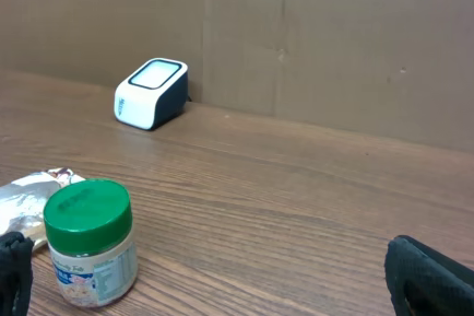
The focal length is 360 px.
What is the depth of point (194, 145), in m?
0.543
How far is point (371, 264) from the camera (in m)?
0.336
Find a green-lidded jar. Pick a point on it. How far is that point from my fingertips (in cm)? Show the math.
Where the fingertips would meet: at (216, 252), depth ≈ 9.5 cm
Green-lidded jar: at (87, 215), depth ≈ 26.5 cm
Forward = object depth - fingertip depth = 26.5 - 9.5 = 17.0 cm
Right of the fingertips ≈ -9.7 cm
Down from the fingertips ≈ 3.6 cm
Distance = sqrt(forward^2 + right^2 + down^2) = sqrt(17.0^2 + (-9.7)^2 + 3.6^2) = 19.9 cm
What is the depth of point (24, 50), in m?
0.903
